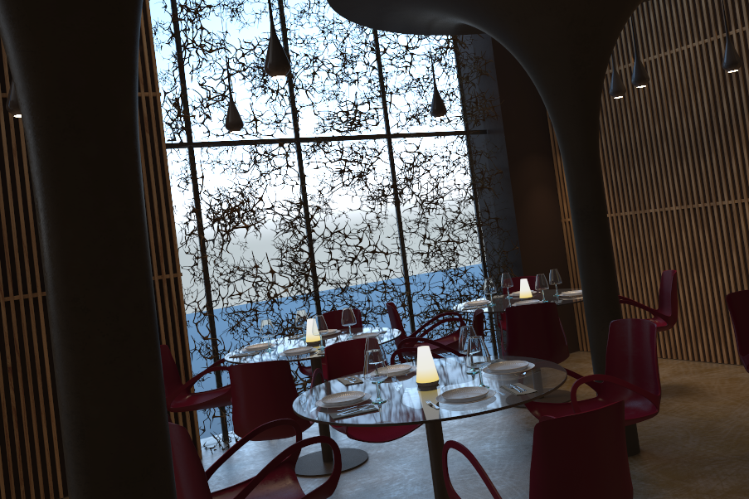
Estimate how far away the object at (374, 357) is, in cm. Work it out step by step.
Opposite edges: (372, 337), (378, 383)
Physical span ≈ 30.8 cm
Span in pixels = √((378 − 372)² + (383 − 337)²) = 46 px
Focal length ≈ 740 px
Distance = focal length × physical span / span in pixels = 740 × 30.8 / 46 = 495.5 cm
